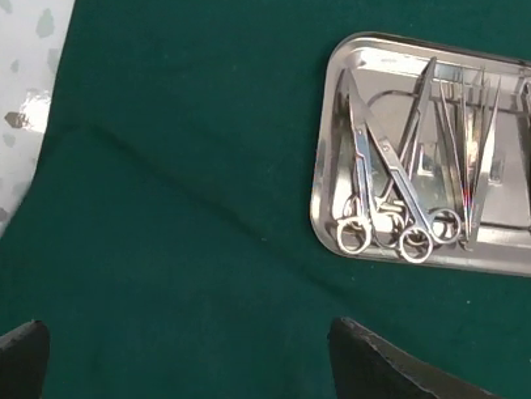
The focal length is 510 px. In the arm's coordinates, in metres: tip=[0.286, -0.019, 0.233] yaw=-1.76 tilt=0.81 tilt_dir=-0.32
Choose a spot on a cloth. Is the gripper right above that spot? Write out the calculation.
Cloth: at (166, 255)
Going straight down, the gripper lands at: (159, 262)
Offset right in the image ≈ 0.005 m
Offset up in the image ≈ 0.004 m
Image right, in the arm's axes = (cos(yaw), sin(yaw)) = (cos(-1.76), sin(-1.76)) = (-0.188, -0.982)
Image up, in the arm's axes = (-sin(yaw), cos(yaw)) = (0.982, -0.188)
Move = offset right * image right + offset up * image up = 0.005 * (-0.188, -0.982) + 0.004 * (0.982, -0.188) = (0.003, -0.006) m
Target = tip + move = (0.286, -0.019) + (0.003, -0.006) = (0.289, -0.025) m
Distance to move = sqrt(0.003^2 + (-0.006)^2) = 0.007 m
Lined up (within 0.02 m)? 0.007 < 0.02, so yes
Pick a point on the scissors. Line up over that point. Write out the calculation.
Scissors: at (420, 237)
Going straight down, the gripper lands at: (159, 262)
Offset right in the image ≈ 0.201 m
Offset up in the image ≈ 0.017 m
Image right, in the arm's axes = (cos(yaw), sin(yaw)) = (cos(-1.76), sin(-1.76)) = (-0.188, -0.982)
Image up, in the arm's axes = (-sin(yaw), cos(yaw)) = (0.982, -0.188)
Move = offset right * image right + offset up * image up = 0.201 * (-0.188, -0.982) + 0.017 * (0.982, -0.188) = (-0.021, -0.201) m
Target = tip + move = (0.286, -0.019) + (-0.021, -0.201) = (0.265, -0.220) m
Distance to move = sqrt((-0.021)^2 + (-0.201)^2) = 0.202 m
Lined up already (within 0.02 m)? 0.202 >= 0.02, so no
